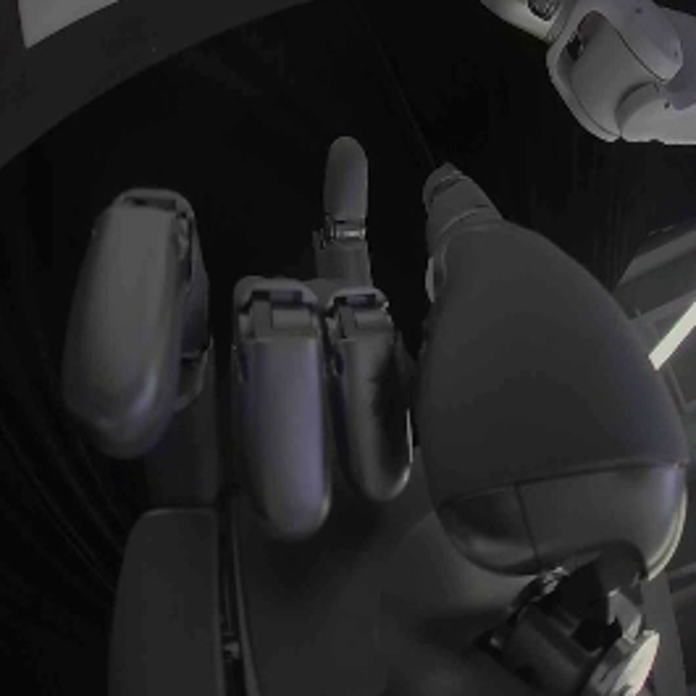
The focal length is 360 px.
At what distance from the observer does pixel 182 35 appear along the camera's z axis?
0.897 ft

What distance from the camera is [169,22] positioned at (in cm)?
24.0

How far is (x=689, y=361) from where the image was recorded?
160.2 cm

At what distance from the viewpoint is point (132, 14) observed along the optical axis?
19.7cm
